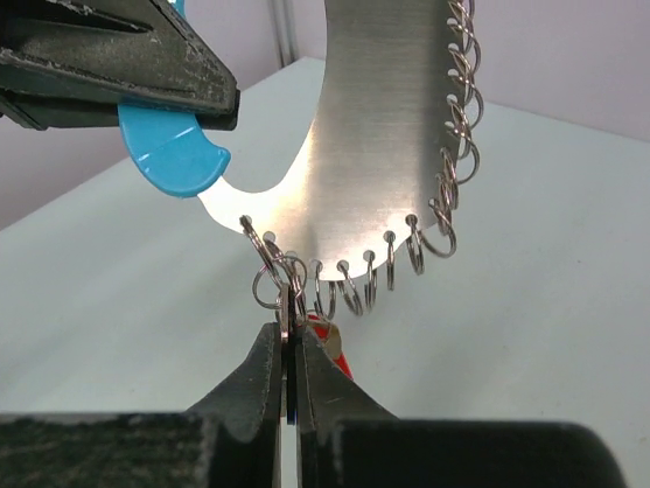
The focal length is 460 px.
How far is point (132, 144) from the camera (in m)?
0.153
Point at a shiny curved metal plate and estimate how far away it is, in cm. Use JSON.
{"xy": [367, 164], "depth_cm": 15.8}
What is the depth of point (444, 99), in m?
0.156
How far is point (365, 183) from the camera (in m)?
0.159
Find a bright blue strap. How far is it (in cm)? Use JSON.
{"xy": [169, 148], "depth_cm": 15.5}
